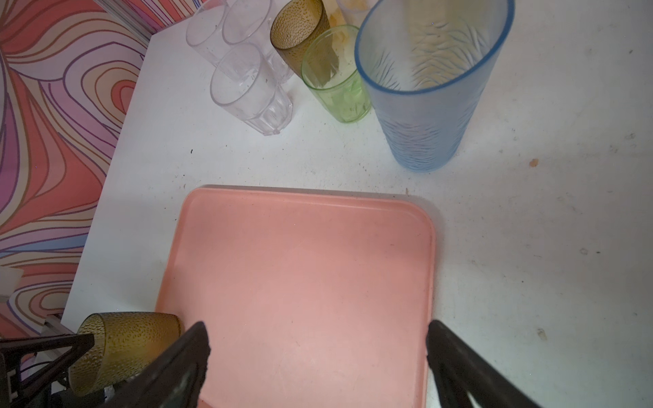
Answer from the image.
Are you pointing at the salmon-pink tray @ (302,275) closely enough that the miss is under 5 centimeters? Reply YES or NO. NO
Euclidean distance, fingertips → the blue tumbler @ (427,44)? 20.8 centimeters
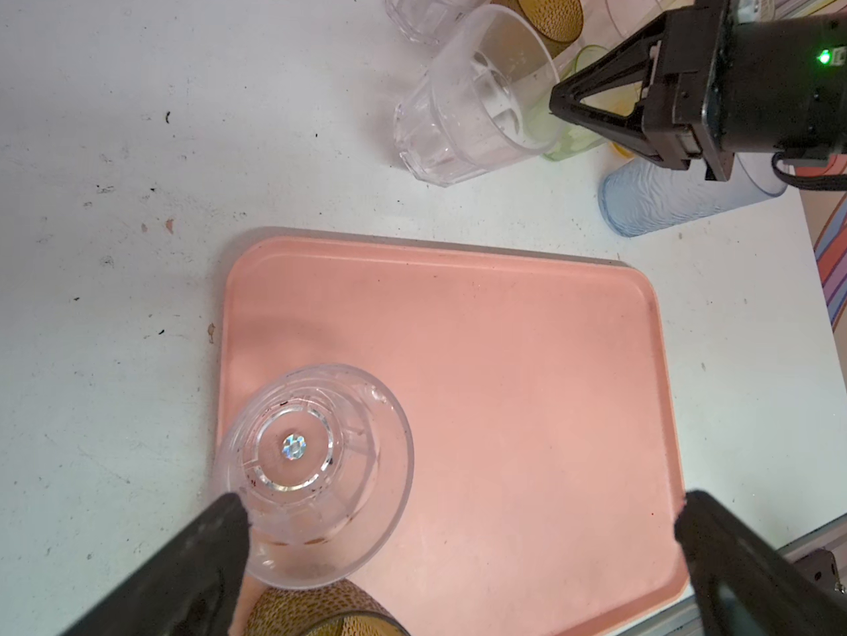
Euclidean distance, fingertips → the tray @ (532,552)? 28.2 centimeters
